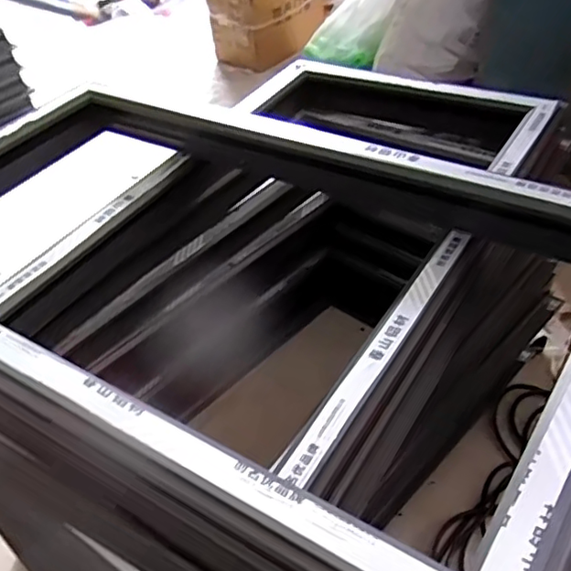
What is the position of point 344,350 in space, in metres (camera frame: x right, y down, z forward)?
(0.132, 0.148, 1.314)

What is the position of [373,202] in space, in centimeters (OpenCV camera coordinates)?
(12.6, -11.3, 86.1)

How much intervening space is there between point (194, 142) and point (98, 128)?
7.13 inches

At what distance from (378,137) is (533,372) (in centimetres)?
57.6

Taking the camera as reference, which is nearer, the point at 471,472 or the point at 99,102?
the point at 99,102

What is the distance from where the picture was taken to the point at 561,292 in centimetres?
134.5

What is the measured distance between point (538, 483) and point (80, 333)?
2.231 feet

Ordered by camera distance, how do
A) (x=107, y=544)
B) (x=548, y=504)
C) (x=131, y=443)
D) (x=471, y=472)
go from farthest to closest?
(x=471, y=472) → (x=107, y=544) → (x=131, y=443) → (x=548, y=504)

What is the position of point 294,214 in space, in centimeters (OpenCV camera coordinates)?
(1.9, -13.8, 123.7)

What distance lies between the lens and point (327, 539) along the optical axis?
1.237 feet

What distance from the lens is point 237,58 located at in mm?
2651

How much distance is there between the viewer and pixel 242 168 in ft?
2.98

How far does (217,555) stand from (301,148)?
0.52 meters

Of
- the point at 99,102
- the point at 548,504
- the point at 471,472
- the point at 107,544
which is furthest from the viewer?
the point at 471,472

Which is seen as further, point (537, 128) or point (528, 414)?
point (528, 414)

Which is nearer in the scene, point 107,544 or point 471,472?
point 107,544

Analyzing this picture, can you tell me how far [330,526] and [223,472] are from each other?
9.0cm

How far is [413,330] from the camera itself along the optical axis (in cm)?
62.7

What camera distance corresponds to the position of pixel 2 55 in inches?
94.19

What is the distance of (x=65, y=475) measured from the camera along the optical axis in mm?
534

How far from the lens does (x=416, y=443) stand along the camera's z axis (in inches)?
40.92

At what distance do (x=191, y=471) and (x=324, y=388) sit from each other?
0.80m

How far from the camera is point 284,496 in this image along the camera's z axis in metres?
0.41
